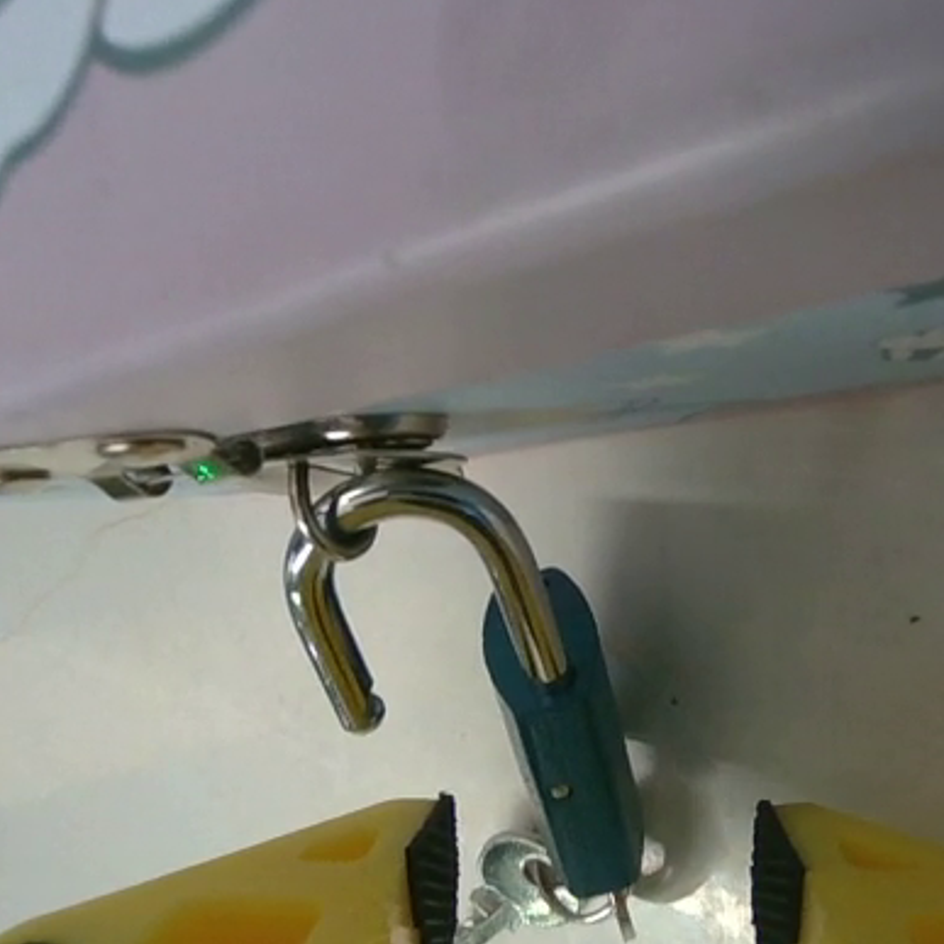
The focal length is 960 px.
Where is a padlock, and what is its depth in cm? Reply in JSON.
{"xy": [562, 750], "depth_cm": 9.3}
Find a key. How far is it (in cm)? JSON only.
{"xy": [518, 872], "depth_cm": 11.9}
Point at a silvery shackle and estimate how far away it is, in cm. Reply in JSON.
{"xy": [457, 506], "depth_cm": 8.0}
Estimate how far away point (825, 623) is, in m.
0.099
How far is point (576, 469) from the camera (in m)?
0.116
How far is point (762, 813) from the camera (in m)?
0.090
